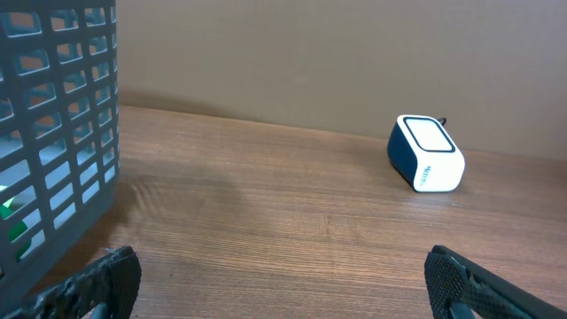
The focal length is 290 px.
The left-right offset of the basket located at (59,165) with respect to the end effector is 18.0 centimetres to the left.
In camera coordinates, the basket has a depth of 23.0 centimetres.
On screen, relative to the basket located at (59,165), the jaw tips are lower.
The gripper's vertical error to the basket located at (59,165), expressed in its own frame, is 3.3 centimetres down.
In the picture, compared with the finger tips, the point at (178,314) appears lower.
